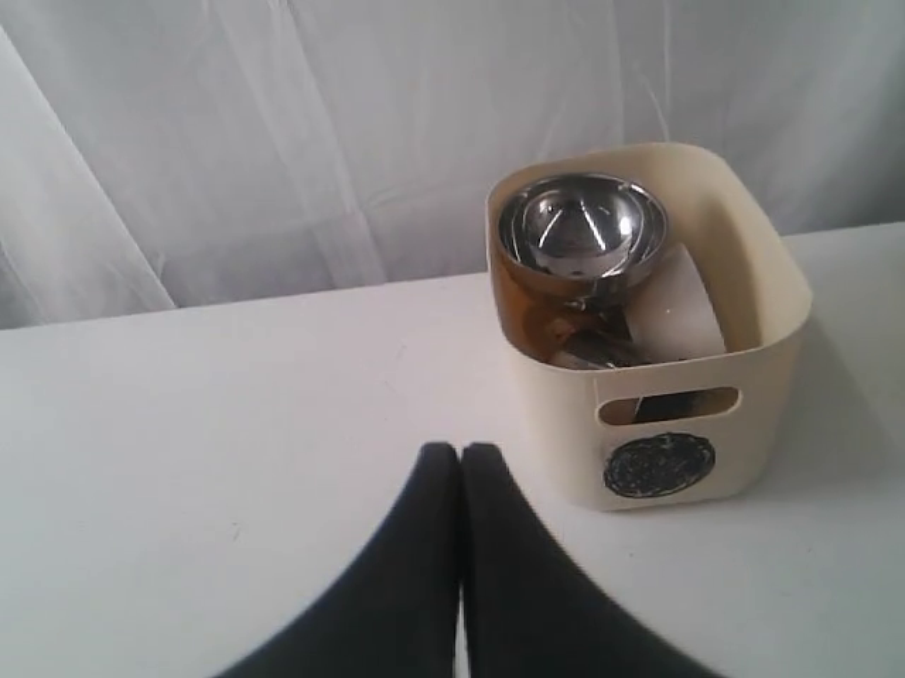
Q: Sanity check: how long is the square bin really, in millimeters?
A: 269 millimeters
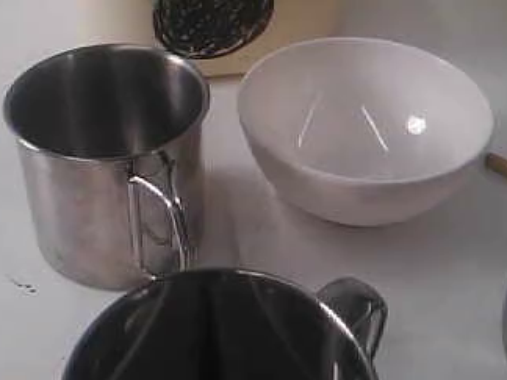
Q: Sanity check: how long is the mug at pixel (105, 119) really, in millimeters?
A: 105 millimeters
